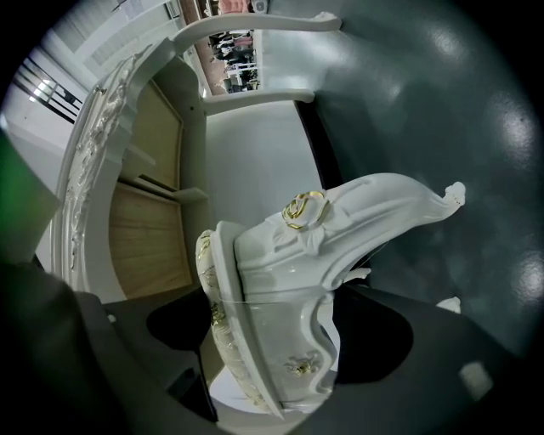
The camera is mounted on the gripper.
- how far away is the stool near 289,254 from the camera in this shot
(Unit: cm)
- 7.6cm
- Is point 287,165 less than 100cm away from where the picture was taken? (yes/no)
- yes
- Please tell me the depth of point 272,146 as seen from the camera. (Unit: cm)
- 47.6cm
